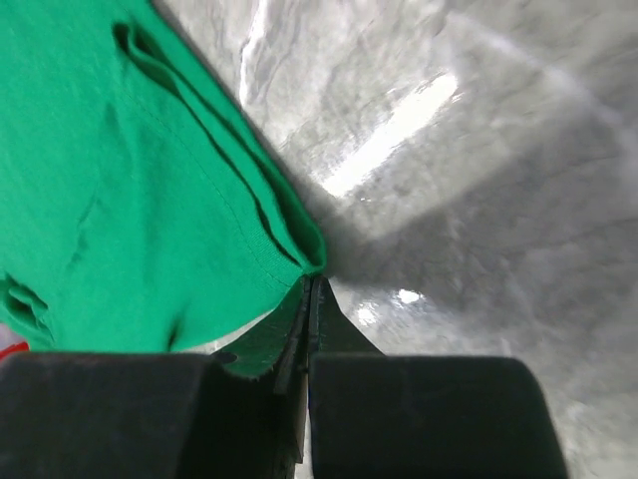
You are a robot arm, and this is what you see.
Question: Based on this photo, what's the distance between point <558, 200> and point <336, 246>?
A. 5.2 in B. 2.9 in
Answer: B

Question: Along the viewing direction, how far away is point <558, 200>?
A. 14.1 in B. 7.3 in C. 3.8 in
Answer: C

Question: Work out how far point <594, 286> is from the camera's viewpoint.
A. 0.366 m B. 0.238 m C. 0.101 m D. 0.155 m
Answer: C

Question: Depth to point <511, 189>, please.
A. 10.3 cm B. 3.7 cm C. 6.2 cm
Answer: A

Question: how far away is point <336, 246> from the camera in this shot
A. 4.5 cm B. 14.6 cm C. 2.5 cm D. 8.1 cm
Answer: B

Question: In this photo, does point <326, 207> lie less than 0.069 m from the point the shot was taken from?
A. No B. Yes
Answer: A

